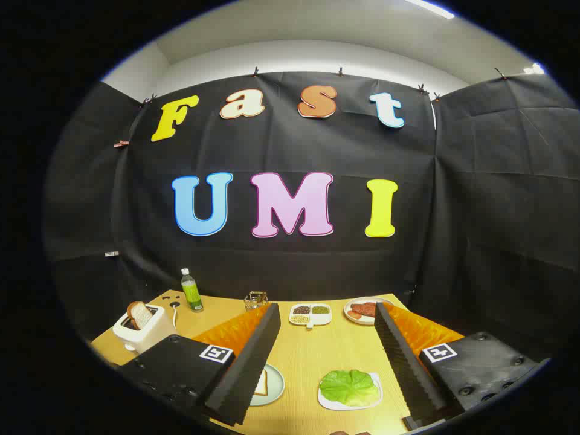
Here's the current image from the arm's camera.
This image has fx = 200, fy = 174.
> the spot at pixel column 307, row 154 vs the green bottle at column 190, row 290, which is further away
the spot at pixel column 307, row 154
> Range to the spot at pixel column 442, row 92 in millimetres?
820mm
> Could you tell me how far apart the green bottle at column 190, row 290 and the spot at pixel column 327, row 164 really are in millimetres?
854mm
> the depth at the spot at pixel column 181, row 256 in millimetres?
905mm
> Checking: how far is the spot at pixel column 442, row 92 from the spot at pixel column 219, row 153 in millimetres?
1555mm
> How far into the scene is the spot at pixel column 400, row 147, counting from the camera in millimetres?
853mm
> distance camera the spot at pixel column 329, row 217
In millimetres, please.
863mm
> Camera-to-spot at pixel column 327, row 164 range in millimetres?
862mm
